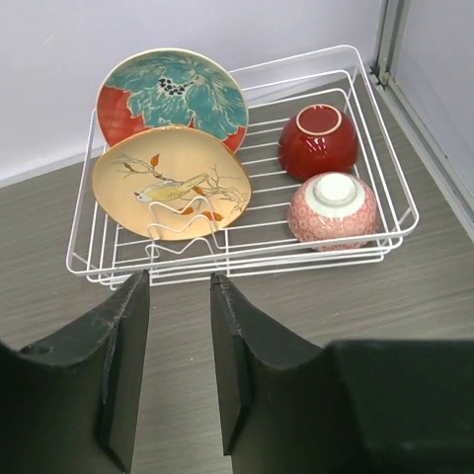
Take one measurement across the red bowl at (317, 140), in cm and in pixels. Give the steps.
Actual size ≈ 10.4 cm
Edge pixels: (279, 148), (355, 133)
Size in pixels = √((355 - 279)² + (148 - 133)²) = 77 px
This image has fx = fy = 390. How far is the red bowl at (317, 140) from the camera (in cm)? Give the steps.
Distance from the camera = focal length × actual size / size in pixels = 390 × 10.4 / 77 = 52.7 cm
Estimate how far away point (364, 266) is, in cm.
49.2
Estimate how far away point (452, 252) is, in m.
0.471
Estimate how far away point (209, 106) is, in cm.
54.2
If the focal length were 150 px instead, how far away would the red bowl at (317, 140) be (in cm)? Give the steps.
Distance from the camera = focal length × actual size / size in pixels = 150 × 10.4 / 77 = 20.3 cm
